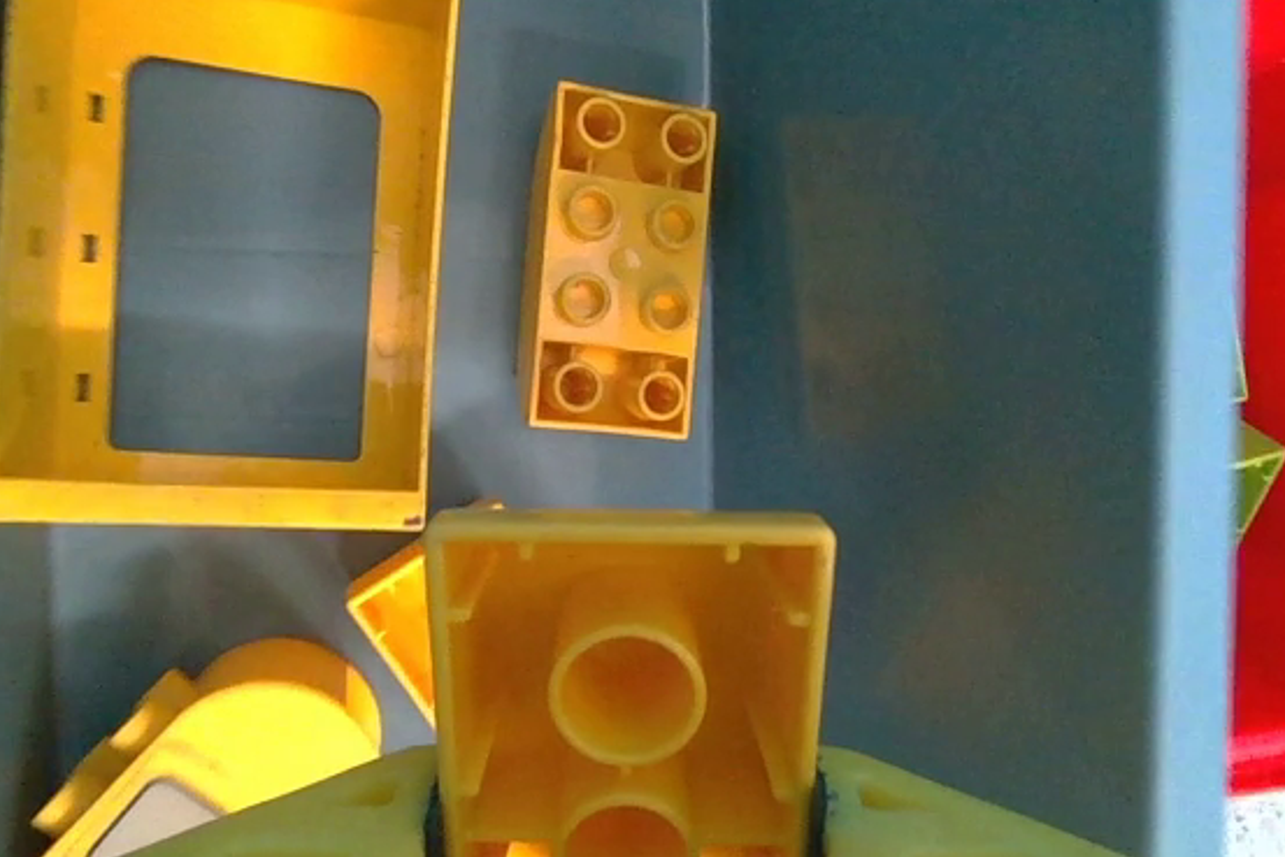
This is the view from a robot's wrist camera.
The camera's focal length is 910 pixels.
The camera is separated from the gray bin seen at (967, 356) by 12 cm.
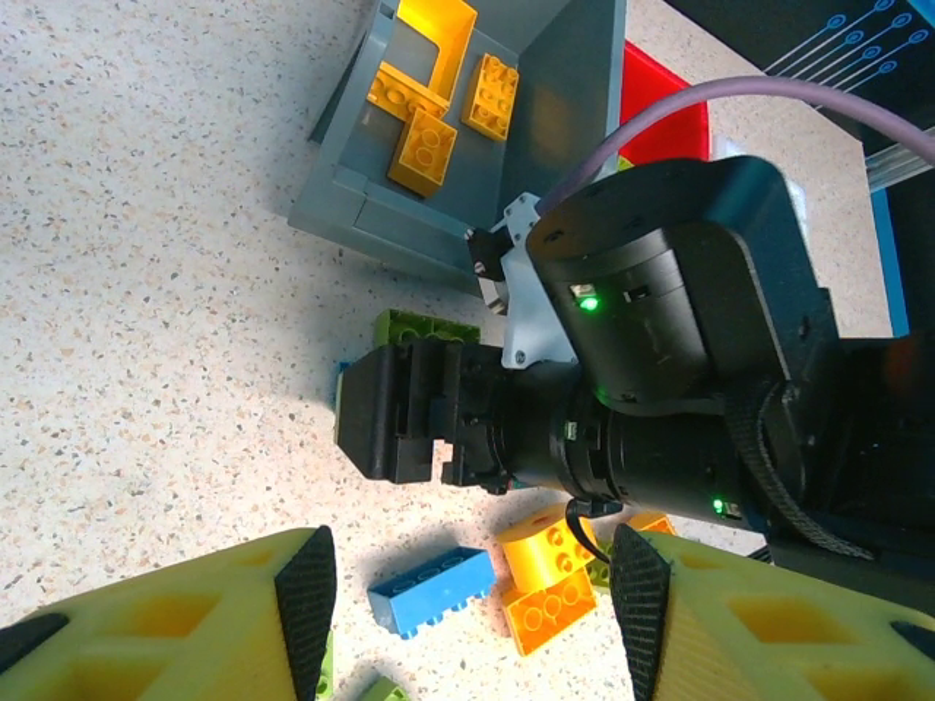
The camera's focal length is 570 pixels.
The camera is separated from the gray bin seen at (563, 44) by 40 cm.
